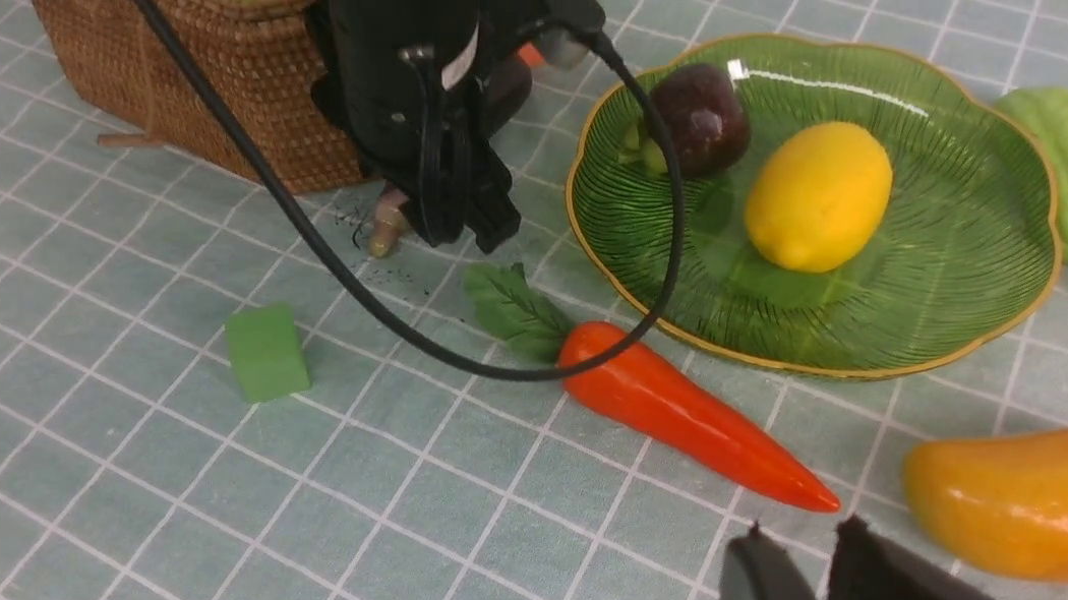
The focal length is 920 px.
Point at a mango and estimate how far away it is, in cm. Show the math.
Position in the image: (995, 504)
Edges: (988, 437), (988, 572)
Size in the image = 572 - 437 = 135 px
Actual size ≈ 5.7 cm
Distance = focal length * actual size / size in the image = 920 * 5.7 / 135 = 38.8 cm
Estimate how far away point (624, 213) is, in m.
0.539
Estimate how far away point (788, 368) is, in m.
0.443
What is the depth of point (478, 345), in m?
0.501
